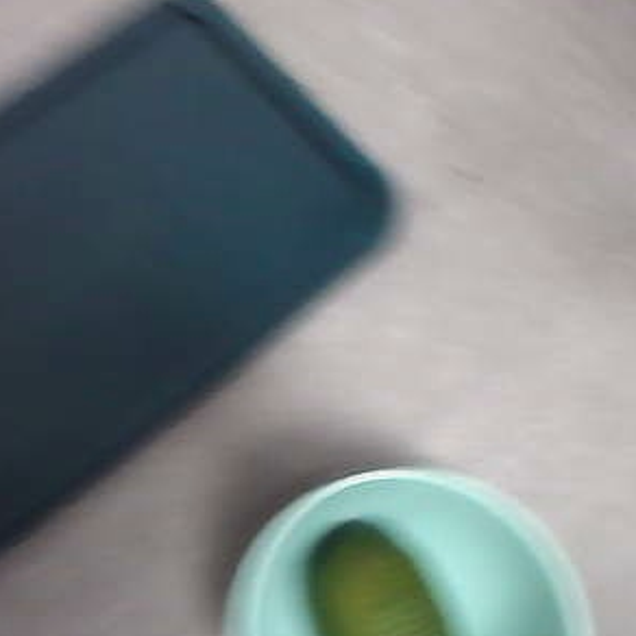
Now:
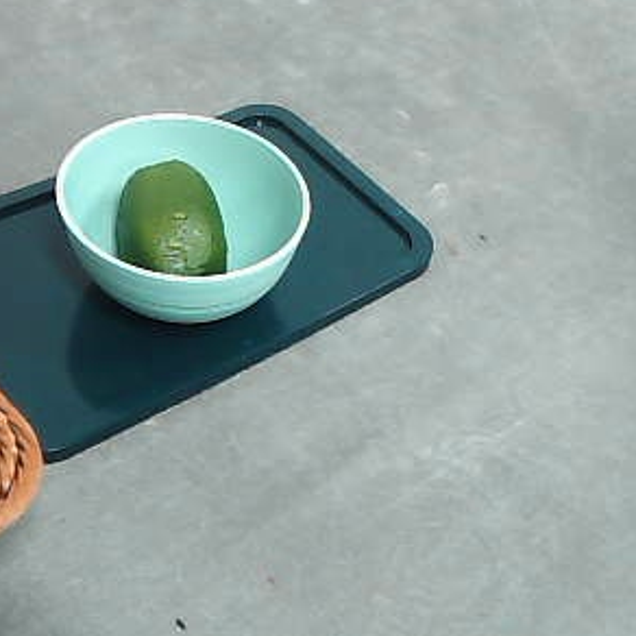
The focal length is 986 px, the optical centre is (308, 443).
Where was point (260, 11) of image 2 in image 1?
out of view
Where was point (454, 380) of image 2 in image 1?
[422, 410]
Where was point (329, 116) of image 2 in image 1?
out of view
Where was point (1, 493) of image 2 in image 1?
out of view
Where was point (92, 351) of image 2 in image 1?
out of view
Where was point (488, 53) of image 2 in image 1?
out of view
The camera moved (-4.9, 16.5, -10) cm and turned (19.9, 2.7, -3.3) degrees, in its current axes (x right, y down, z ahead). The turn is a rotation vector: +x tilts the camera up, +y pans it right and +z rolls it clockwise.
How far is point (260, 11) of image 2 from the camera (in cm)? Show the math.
In image 1: out of view, so can't triangulate
Depth by eye ~ 68.8 cm
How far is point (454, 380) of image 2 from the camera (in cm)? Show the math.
In image 1: (422, 410)
Lens distortion: small
Without the rotation = (422, 410) rotated by (-19.9, -2.7, 3.3) degrees = (371, 768)
Parallax in y = 768 - 380 = 388 px
Pixels from centre = 768 - 443 = 325 px
Depth = (focal length * move down - pixels from centre * move ahead) / parallax = (986 * 16.5 - 325 * (-10)) / 388 = (16269 - (-3250)) / 388 = 19519 / 388 = 50.3 cm
